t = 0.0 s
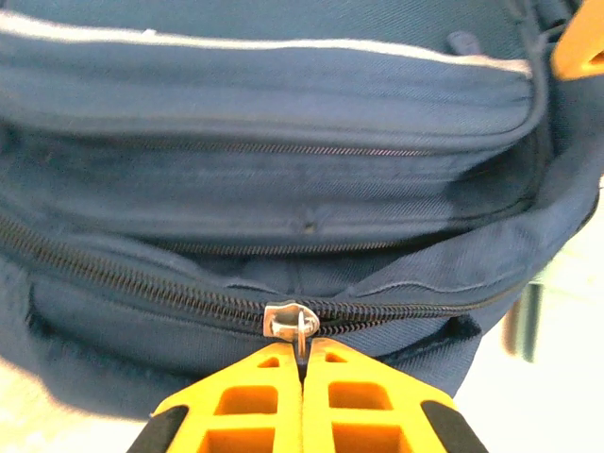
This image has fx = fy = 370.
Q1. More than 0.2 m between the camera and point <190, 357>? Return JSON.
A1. {"value": false}

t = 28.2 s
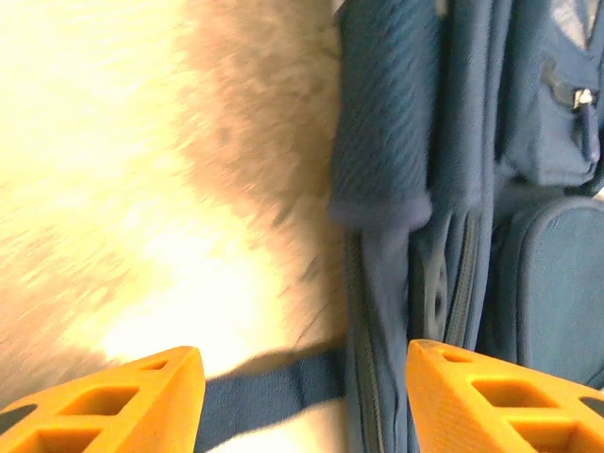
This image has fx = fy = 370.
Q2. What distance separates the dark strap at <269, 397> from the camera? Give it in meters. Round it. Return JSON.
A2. {"value_m": 0.14}

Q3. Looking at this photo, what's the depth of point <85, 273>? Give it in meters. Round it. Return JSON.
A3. {"value_m": 0.10}

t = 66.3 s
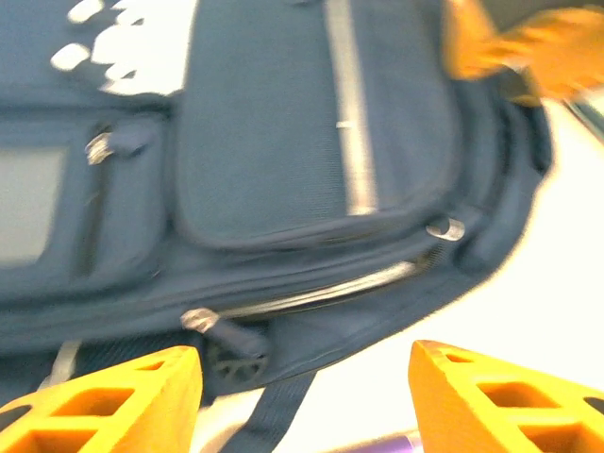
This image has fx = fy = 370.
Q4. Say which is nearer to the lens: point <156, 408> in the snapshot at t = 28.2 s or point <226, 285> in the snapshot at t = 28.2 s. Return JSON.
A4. {"value": "point <156, 408> in the snapshot at t = 28.2 s"}

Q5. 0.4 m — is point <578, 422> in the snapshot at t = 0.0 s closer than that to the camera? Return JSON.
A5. {"value": true}

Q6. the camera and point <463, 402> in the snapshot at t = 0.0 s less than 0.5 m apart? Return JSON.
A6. {"value": true}

